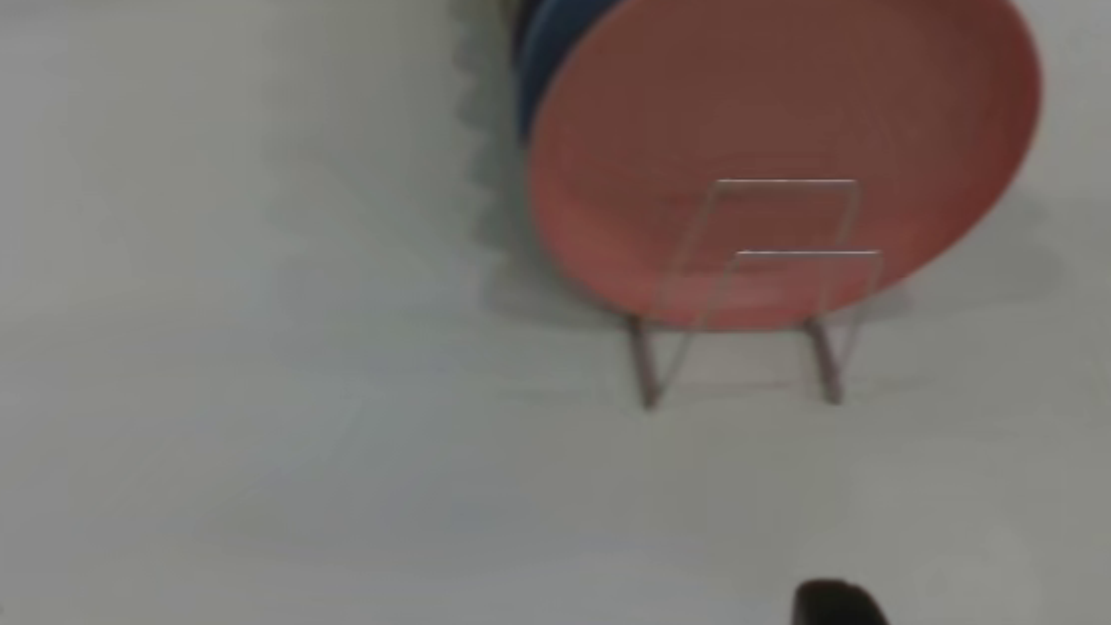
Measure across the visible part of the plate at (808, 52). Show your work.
Physical size ≈ 19.1 cm
Opposite edges: (530, 167), (1038, 66)
Size in the image = √((1038 − 530)² + (167 − 66)²) = 518 px
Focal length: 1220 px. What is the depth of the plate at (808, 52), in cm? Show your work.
Depth = focal length × physical size ÷ size in the image = 1220 × 19.1 ÷ 518 = 45.0 cm
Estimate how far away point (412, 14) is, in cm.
63.3
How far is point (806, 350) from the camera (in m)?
0.551
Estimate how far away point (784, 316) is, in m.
0.545
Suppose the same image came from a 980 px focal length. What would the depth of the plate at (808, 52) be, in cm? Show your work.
Depth = focal length × physical size ÷ size in the image = 980 × 19.1 ÷ 518 = 36.1 cm
